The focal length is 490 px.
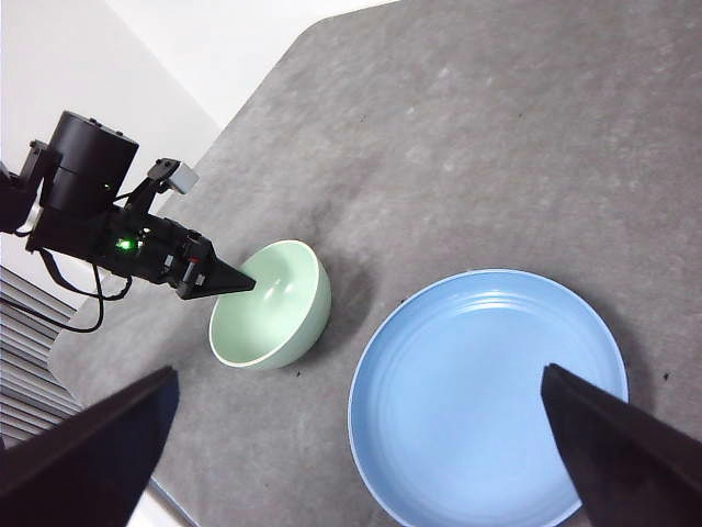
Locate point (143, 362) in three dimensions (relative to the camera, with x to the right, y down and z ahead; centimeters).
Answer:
(-26.4, 12.3, 60.5)

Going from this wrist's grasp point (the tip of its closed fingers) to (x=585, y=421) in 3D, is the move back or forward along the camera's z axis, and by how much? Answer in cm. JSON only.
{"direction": "back", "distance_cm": 2.2}

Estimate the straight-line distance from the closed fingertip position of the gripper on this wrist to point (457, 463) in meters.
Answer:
0.254

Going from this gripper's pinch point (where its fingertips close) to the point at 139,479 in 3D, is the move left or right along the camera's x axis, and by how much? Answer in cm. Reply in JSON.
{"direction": "left", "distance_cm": 4.8}

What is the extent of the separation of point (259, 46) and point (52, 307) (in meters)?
0.895

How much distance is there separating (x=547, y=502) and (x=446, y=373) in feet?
0.368

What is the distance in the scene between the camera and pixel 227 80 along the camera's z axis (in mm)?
1253

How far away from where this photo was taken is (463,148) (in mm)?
538

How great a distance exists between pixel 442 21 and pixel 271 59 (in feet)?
1.736

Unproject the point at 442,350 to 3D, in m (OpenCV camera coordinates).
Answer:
(0.067, 0.071, 0.398)

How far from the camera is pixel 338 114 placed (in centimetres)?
72.0

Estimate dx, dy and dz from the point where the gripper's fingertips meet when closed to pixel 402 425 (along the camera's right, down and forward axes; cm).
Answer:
(3.1, 9.5, 25.4)

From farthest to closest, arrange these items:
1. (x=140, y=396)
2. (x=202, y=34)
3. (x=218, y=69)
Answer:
(x=218, y=69) → (x=202, y=34) → (x=140, y=396)

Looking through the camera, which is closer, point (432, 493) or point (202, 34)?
point (432, 493)

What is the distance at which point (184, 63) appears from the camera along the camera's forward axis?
4.164ft

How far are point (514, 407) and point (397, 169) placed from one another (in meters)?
0.317

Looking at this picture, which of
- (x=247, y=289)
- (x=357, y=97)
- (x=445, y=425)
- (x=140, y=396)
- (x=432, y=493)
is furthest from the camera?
(x=357, y=97)

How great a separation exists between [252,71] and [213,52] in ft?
0.348

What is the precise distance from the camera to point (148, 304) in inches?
26.61

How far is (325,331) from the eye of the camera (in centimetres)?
48.2

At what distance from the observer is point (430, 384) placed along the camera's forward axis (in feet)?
1.264

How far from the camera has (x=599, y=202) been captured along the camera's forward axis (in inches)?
16.25

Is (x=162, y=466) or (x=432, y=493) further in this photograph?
(x=162, y=466)

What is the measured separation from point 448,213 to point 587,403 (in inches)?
15.81

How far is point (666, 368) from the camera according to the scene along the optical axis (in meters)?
0.318

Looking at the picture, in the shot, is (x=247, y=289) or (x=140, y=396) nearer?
(x=140, y=396)

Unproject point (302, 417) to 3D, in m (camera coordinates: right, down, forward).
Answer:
(-0.051, 0.137, 0.436)
